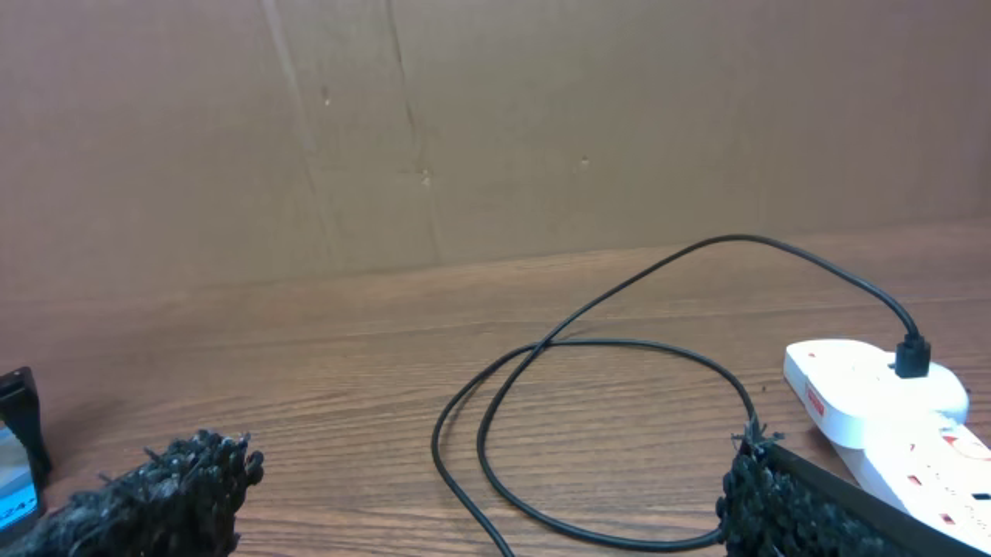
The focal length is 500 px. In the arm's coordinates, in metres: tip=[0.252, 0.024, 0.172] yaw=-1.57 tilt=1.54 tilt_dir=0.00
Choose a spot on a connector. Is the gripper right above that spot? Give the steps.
Connector: pixel (914, 355)
Going straight down, the gripper lands: below the picture
Offset right in the picture ≈ 0.210 m
Offset up in the picture ≈ 0.150 m
Picture right, in the arm's axes = (cos(yaw), sin(yaw)) = (cos(-1.57), sin(-1.57)) = (0.001, -1.000)
Picture up, in the arm's axes = (-sin(yaw), cos(yaw)) = (1.000, 0.001)
Move = offset right × picture right + offset up × picture up = 0.210 × (0.001, -1.000) + 0.150 × (1.000, 0.001) = (0.150, -0.210) m
Goal = tip + move = (0.252, 0.024) + (0.150, -0.210) = (0.402, -0.186) m
Length of the move = √(0.150² + (-0.210)²) = 0.258 m
Lined up (within 0.02 m)? 0.258 ≥ 0.02, so no
